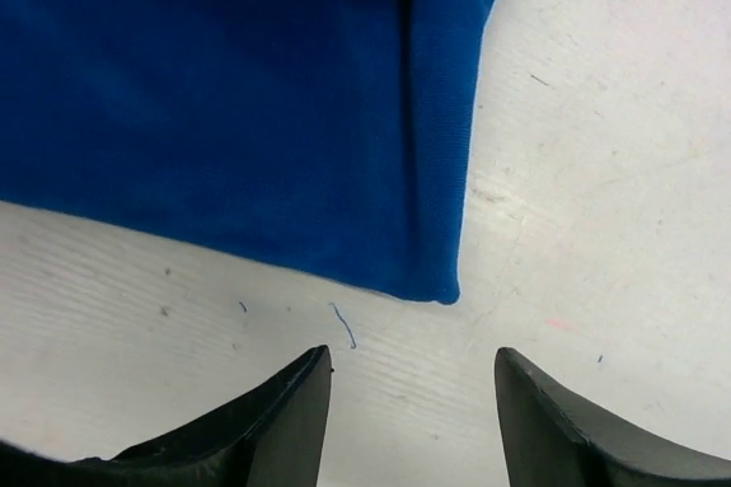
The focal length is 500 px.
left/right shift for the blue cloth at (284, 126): left 0.052 m
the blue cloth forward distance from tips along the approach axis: 0.100 m
